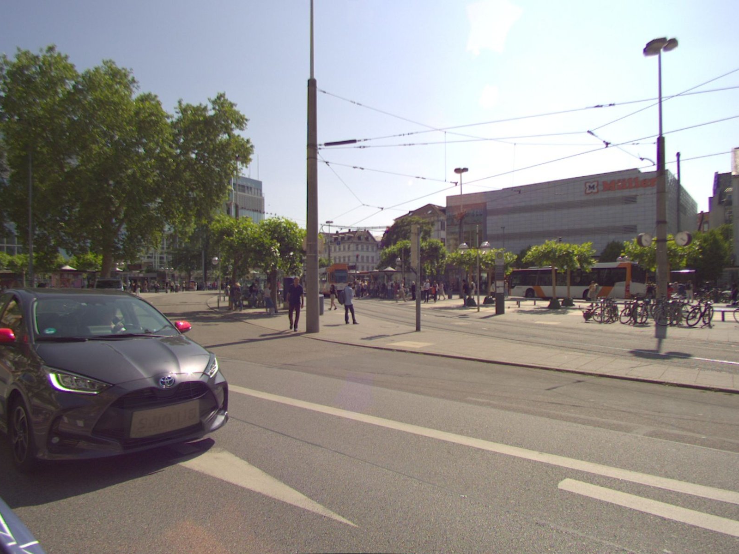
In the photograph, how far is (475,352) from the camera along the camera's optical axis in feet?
39.7

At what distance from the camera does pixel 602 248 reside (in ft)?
202

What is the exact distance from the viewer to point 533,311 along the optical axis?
3115cm

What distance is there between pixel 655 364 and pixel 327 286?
1640 inches

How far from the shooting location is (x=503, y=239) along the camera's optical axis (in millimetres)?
68873

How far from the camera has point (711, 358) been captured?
1140 cm

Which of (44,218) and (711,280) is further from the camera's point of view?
(711,280)

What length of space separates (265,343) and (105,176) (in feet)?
68.8

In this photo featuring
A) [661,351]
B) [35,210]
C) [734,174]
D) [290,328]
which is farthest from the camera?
[734,174]

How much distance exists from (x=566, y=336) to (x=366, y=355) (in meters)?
8.66

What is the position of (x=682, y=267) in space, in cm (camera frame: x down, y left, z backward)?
(-48, -1675, -2516)

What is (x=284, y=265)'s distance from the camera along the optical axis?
2677 centimetres

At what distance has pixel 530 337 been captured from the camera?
16.4 metres

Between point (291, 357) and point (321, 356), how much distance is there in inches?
29.4

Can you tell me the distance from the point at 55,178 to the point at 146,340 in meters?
35.0

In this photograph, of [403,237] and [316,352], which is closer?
[316,352]

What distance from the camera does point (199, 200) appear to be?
35638 millimetres

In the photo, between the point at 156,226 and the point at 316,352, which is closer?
the point at 316,352

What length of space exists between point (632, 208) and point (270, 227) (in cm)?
5332

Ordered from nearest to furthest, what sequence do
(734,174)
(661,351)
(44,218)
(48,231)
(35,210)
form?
(661,351) → (44,218) → (35,210) → (48,231) → (734,174)

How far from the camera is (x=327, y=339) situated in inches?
599

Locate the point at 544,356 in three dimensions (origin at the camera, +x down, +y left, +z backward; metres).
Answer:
(1.92, -4.32, -11.55)

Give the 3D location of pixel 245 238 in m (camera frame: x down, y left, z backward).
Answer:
(-1.97, 6.51, -24.04)
